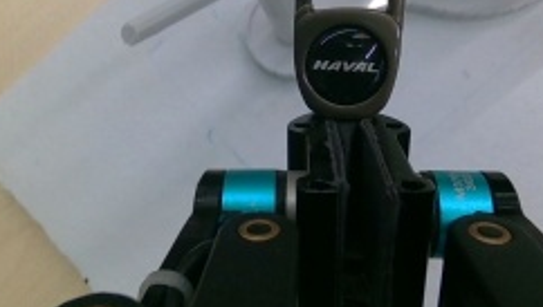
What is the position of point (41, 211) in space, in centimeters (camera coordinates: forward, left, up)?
(33.3, 15.2, -3.8)

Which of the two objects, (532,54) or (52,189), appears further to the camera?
(52,189)

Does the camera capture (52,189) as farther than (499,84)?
Yes

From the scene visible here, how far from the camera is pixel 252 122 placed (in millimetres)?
316

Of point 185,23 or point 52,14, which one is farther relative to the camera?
point 52,14

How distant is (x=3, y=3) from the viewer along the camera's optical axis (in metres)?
0.353

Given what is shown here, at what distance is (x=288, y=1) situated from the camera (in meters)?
0.238

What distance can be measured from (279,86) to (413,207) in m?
0.242

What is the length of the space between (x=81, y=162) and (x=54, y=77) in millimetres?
60

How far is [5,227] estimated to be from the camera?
353 millimetres

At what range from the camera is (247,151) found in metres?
0.317

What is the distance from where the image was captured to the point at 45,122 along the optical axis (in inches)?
13.04

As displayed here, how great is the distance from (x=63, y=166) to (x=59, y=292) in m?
0.090

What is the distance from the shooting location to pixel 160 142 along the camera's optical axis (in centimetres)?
32.3

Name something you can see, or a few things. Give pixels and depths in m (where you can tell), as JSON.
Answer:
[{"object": "dark metal keychain", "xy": [348, 30]}, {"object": "short white peg", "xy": [185, 12], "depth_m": 0.315}]

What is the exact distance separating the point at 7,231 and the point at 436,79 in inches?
12.25

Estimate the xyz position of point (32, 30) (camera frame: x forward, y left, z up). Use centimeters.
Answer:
(35.0, 17.0, 8.8)

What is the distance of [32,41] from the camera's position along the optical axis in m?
0.350
